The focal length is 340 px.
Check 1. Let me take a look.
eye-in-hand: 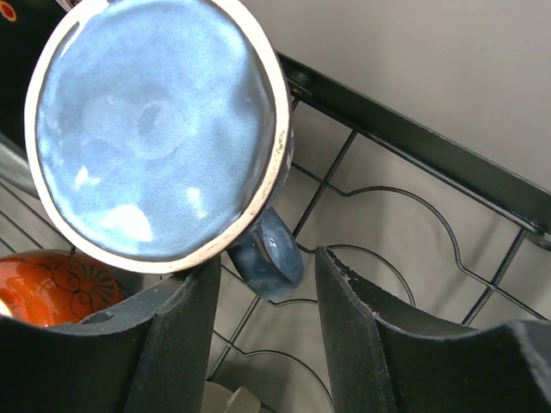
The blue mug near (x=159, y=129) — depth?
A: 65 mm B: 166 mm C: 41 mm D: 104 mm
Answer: D: 104 mm
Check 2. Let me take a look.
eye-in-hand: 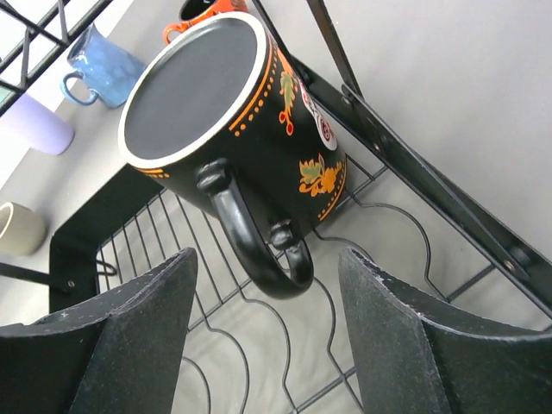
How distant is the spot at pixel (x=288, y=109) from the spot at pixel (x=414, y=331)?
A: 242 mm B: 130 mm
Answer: B: 130 mm
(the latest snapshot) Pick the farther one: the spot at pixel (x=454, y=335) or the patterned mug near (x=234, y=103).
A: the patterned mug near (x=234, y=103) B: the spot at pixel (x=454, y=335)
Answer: A: the patterned mug near (x=234, y=103)
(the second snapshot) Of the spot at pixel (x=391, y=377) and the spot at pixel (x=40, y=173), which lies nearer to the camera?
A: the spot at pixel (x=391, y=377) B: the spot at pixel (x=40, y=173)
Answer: A: the spot at pixel (x=391, y=377)
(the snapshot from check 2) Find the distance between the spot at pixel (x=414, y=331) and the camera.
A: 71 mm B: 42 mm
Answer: A: 71 mm
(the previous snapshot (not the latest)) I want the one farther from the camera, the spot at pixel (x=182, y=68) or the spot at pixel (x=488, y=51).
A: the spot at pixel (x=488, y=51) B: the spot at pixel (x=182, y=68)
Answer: A: the spot at pixel (x=488, y=51)
